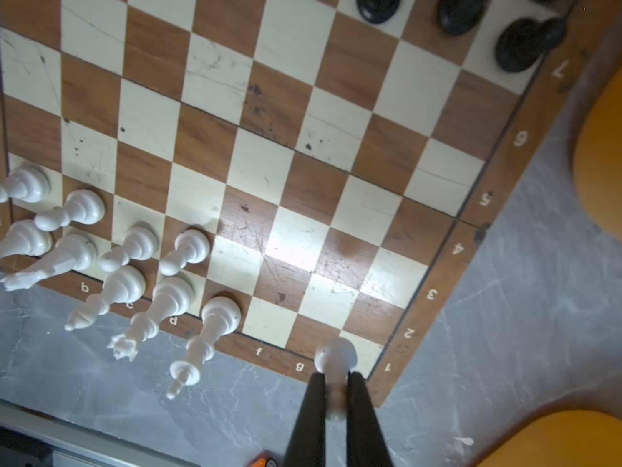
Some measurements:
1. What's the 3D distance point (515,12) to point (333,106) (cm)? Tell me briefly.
Straight line: 7.1 cm.
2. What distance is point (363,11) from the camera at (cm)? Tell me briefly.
It's about 9.8 cm away.
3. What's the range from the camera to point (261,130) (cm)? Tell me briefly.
Estimated at 12.2 cm.
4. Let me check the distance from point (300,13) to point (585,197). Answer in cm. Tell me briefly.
My estimate is 13.6 cm.
